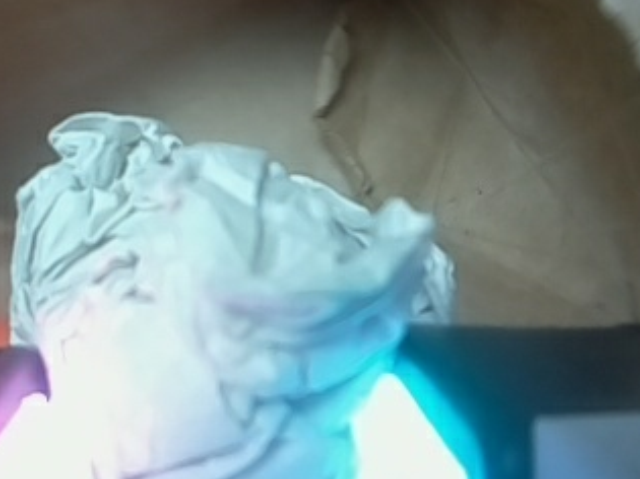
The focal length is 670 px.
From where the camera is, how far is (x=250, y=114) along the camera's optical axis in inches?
8.56

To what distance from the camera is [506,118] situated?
0.726ft

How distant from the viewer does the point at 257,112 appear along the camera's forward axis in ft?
0.715

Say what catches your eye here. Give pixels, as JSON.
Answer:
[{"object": "white paper", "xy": [218, 348]}]

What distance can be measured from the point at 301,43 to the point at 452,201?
70 millimetres

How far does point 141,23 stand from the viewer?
0.674 feet

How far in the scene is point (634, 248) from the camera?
0.690 feet

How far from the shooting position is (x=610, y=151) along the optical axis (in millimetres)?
205

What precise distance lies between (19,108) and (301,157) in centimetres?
9.4

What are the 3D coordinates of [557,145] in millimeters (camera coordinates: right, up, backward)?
(73, 29, -218)

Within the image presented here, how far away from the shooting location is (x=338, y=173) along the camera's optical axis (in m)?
0.216

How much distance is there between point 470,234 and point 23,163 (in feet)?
0.479

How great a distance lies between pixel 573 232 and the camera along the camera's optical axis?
21.9 cm

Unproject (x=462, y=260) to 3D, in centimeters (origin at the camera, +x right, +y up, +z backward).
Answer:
(4.3, -0.6, -21.8)

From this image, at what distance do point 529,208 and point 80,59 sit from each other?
0.149 metres
